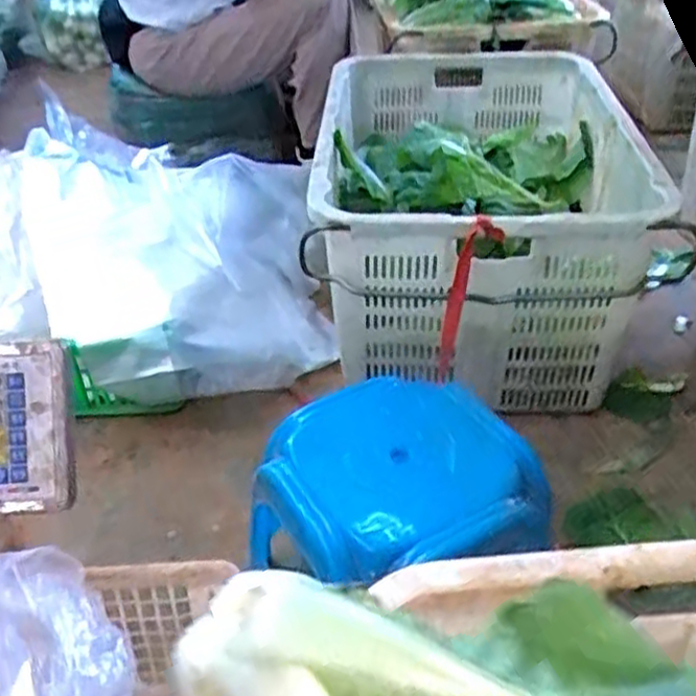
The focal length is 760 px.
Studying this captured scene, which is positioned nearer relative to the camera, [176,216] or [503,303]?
[503,303]

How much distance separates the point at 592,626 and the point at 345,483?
1.407 feet

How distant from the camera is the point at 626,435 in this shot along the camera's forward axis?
1125 millimetres

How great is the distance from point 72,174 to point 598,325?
0.947 meters

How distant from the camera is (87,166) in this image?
1.392 metres

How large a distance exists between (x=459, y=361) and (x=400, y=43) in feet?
2.825

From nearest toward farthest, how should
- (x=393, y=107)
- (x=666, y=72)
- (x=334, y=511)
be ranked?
(x=334, y=511) → (x=393, y=107) → (x=666, y=72)

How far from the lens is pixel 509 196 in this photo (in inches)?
45.42

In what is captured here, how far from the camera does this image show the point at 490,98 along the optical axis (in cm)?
145.0

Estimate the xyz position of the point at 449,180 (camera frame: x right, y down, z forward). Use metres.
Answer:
(0.145, -0.239, 1.074)

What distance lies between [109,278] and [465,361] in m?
0.608

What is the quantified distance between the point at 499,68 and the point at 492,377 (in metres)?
0.667

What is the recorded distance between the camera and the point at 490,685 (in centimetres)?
26.7

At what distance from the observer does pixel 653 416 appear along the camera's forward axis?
1.143m

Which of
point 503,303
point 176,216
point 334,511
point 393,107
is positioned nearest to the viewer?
point 334,511

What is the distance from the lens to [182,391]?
113.1 centimetres

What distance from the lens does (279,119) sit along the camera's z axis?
1.725 m

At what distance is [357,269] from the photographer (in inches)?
38.09

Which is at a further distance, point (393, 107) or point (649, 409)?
point (393, 107)

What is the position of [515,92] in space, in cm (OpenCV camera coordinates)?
(32.3, -49.2, 144.6)

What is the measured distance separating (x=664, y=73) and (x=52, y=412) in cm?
180.6

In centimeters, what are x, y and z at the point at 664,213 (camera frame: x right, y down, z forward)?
(38.4, -16.3, 91.4)

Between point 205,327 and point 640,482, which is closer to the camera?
point 640,482
